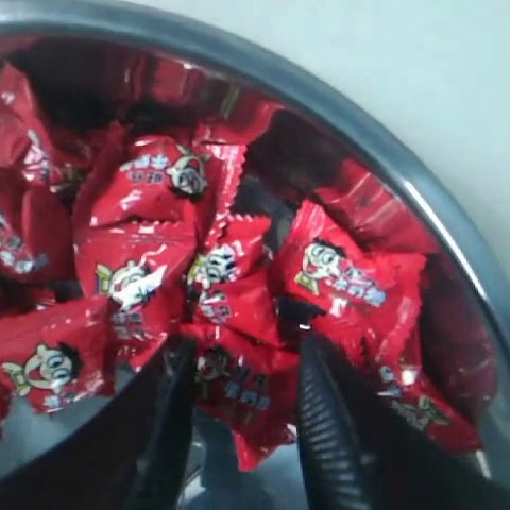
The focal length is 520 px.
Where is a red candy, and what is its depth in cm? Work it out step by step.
Location: (18, 222)
Opposite edges: (18, 173), (18, 279)
Apparent span = 279 − 173 = 106 px
Actual span ≈ 2.6 cm
Depth = focal length × actual span ÷ apparent span = 520 × 2.6 ÷ 106 = 12.8 cm
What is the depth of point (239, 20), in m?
0.150
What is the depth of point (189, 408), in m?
0.107
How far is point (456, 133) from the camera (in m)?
0.153
